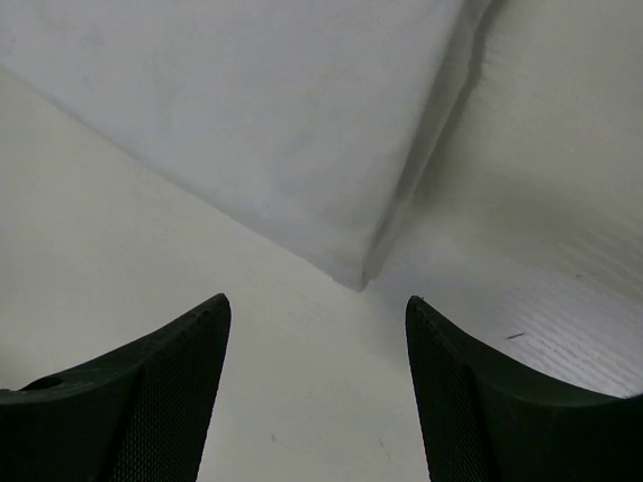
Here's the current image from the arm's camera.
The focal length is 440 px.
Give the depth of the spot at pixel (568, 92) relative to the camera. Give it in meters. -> The depth is 0.142 m.
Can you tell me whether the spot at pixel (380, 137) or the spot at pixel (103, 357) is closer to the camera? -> the spot at pixel (103, 357)
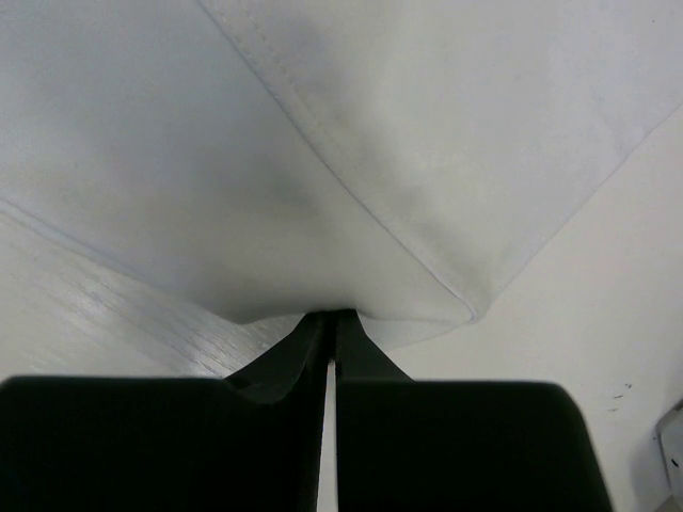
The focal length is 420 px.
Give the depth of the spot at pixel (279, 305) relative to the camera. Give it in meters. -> The depth is 0.147 m.
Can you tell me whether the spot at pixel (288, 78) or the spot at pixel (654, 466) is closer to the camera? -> the spot at pixel (288, 78)
